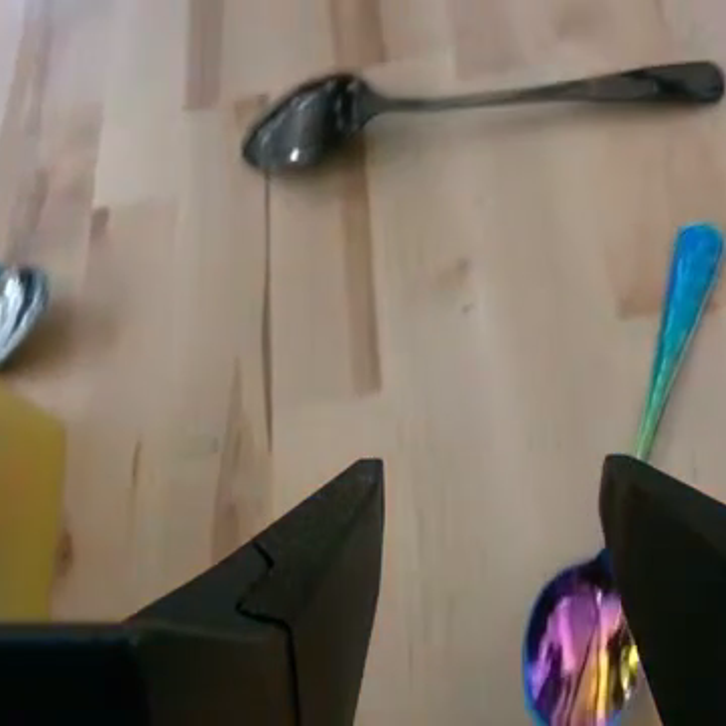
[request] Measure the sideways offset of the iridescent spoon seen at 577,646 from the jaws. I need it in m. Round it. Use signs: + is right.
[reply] 0.03
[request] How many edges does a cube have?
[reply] A cube has twelve edges.
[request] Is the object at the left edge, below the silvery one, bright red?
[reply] No, that object is yellow.
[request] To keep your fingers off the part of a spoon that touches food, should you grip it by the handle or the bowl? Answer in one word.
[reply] Handle
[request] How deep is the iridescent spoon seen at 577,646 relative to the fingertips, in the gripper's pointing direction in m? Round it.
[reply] 0.05
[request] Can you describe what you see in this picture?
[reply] Spoons lie on a light wooden surface, with a yellow object at the left edge and dark gripper fingers in the foreground.
